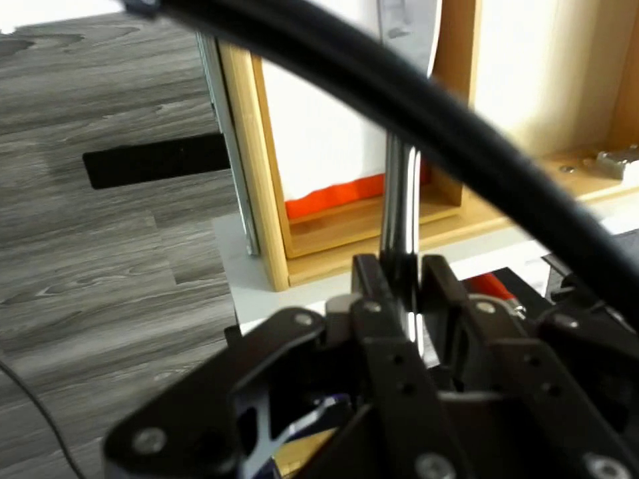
How far off is the spot at pixel column 455, row 415 from whoever took this picture? In m, please. Leave out the unit. Answer: 0.092
Distance of the spot at pixel column 612, row 90 from camera < 0.8m? Yes or no? Answer: yes
Which one is closer to the lens, the spot at pixel column 18, row 356 or the spot at pixel column 500, row 372, in this image? Answer: spot at pixel column 500, row 372
Give me the depth of the spot at pixel column 487, row 328. In m, please. Leave out the unit. Answer: 0.121
What's the camera's distance to the spot at pixel column 52, row 258? In m, please. Leave out the unit. Answer: 1.111
